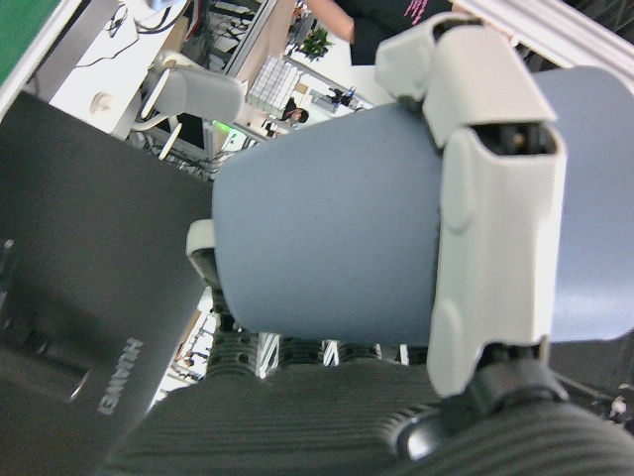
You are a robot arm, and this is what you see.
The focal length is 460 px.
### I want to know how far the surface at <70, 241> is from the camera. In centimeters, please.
54 cm

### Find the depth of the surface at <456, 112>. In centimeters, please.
8 cm

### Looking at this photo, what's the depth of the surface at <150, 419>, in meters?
0.09 m

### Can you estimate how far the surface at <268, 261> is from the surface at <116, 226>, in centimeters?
48 cm

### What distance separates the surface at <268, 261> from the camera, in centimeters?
11 cm

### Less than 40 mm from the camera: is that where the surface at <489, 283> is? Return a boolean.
false

